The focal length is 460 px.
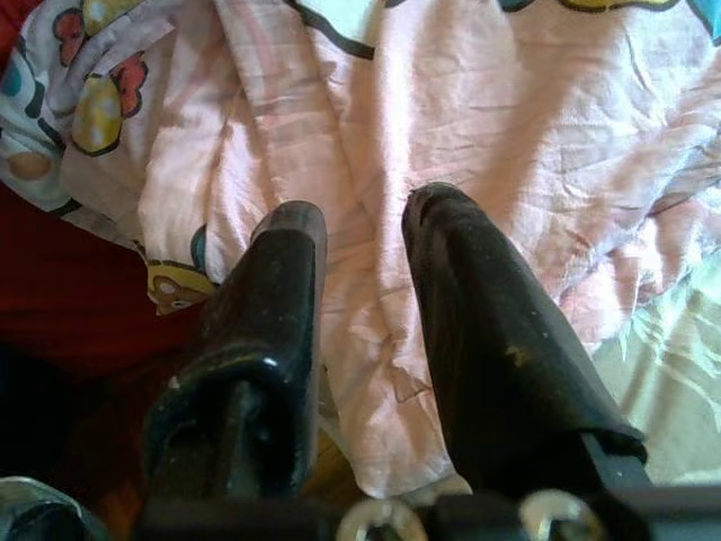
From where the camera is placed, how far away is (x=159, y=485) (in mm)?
61

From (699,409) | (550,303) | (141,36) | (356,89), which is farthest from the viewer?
(141,36)

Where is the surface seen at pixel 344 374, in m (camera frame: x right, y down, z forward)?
(-0.008, 0.056, 0.233)

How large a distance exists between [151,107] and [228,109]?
0.053m

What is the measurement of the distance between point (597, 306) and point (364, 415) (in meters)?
0.123

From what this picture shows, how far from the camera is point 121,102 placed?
0.287 m

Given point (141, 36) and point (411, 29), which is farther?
point (141, 36)

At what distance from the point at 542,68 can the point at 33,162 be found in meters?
0.353

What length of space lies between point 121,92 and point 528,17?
0.251 meters

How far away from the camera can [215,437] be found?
6.7cm

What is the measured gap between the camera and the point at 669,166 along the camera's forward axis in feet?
0.699

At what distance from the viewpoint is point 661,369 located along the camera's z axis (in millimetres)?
212

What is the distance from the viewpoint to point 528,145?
0.216 m

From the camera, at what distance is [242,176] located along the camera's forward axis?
0.254 metres

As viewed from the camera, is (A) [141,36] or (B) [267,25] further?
(A) [141,36]

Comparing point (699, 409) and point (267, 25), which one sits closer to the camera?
point (699, 409)

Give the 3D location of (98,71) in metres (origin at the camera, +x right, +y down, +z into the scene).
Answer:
(-0.182, -0.136, 0.309)

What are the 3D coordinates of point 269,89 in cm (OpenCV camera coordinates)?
(-5.2, -10.3, 25.8)

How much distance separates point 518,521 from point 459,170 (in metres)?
0.194

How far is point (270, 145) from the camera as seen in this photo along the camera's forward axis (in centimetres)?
25.6

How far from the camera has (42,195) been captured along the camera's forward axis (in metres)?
0.347

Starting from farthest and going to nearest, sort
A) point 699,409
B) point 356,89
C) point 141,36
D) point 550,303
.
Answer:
1. point 141,36
2. point 356,89
3. point 699,409
4. point 550,303

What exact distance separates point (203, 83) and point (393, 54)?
115 millimetres
